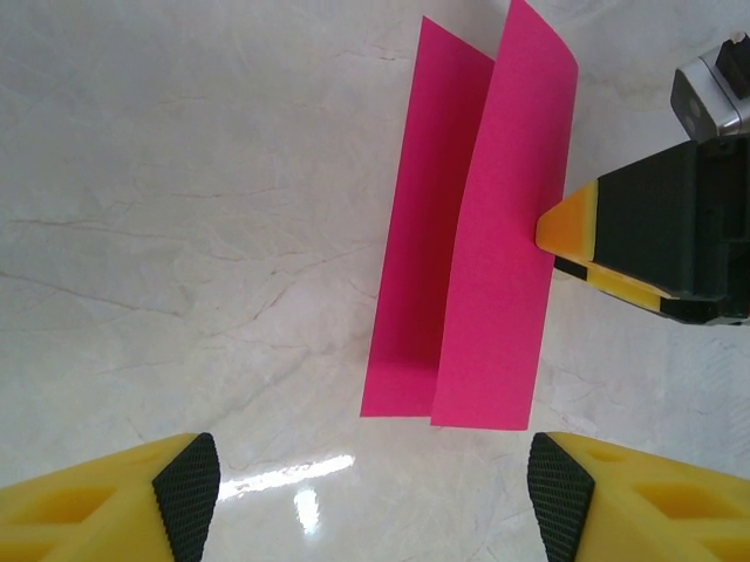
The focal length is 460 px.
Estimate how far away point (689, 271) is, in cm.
17.2
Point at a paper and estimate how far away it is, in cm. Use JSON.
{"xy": [464, 286], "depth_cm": 20.1}
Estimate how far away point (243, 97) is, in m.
0.17
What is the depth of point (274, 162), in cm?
17.9
